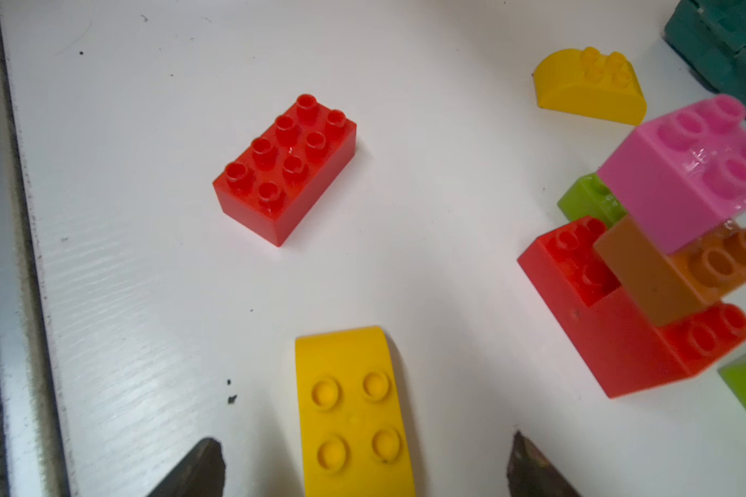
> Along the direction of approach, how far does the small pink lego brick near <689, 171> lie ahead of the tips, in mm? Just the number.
33
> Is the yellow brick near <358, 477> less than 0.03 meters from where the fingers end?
yes
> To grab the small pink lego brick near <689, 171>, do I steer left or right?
right
